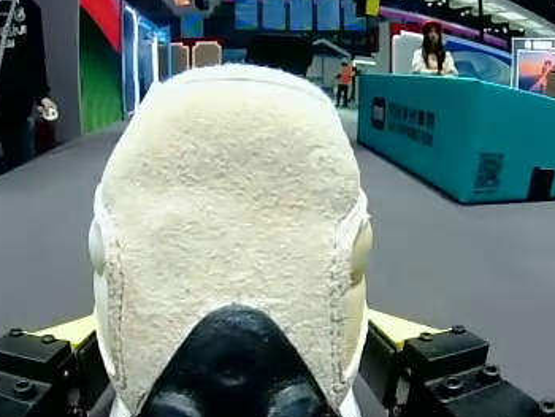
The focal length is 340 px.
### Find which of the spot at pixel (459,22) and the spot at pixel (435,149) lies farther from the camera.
spot at pixel (459,22)

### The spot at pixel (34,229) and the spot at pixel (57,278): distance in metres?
0.10

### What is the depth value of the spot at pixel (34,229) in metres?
0.25

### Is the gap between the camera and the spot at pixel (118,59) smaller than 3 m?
No.

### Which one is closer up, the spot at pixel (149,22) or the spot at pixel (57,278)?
spot at pixel (57,278)

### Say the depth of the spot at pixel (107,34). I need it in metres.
4.38

